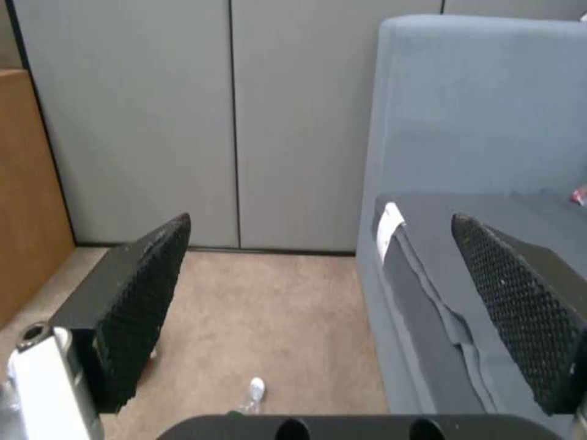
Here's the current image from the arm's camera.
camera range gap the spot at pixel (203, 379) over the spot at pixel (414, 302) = 8 inches
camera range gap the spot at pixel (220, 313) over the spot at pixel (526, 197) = 6 inches
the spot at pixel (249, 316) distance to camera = 33 inches
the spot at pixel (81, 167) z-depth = 37 inches
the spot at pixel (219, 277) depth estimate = 38 inches
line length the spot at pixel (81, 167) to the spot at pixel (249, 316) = 26 inches
